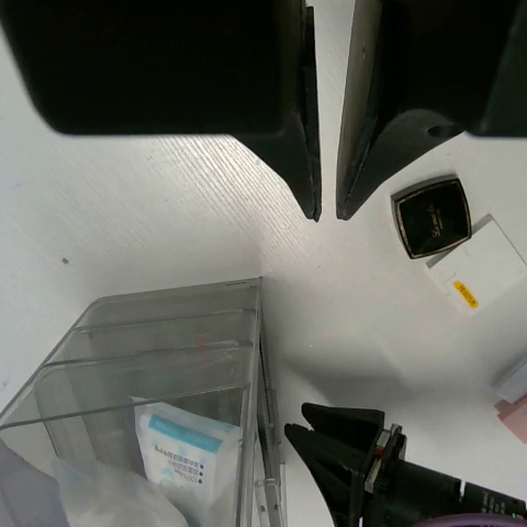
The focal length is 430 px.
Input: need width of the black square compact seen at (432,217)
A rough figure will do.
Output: About 3 inches.
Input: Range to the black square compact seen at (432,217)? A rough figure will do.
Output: About 15 inches.
